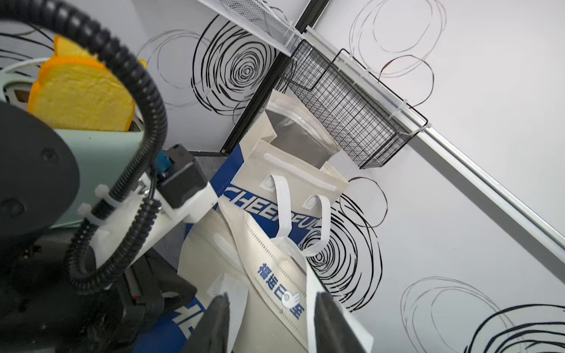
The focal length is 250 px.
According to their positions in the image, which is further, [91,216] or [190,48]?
[190,48]

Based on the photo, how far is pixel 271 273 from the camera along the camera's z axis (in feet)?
0.706

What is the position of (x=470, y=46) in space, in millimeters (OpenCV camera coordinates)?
(378, -246, 511)

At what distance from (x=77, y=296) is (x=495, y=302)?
2.205 feet

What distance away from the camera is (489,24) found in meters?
0.492

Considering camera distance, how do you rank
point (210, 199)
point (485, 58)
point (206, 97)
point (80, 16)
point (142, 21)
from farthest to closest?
point (206, 97) > point (485, 58) > point (142, 21) > point (210, 199) > point (80, 16)

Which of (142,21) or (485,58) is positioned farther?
(485,58)

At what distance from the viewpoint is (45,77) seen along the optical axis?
0.251 metres

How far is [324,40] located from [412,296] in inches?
23.89

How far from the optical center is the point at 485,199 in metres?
0.514

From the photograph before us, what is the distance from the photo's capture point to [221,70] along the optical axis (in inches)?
24.94

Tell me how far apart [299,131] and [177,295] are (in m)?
0.350

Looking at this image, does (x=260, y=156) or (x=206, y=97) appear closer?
(x=260, y=156)

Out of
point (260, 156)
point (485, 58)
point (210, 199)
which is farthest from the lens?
point (485, 58)

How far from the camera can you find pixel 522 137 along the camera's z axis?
0.476m

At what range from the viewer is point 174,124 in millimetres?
656

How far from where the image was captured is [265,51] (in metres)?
0.677

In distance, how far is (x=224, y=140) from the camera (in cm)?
82.8

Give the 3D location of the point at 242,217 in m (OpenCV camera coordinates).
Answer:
(-0.038, 0.035, 0.241)

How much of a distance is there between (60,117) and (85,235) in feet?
0.743

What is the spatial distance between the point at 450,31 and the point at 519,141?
24.5cm

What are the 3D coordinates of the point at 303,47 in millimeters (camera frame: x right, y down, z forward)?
(52, -309, 630)

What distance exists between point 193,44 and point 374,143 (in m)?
0.458
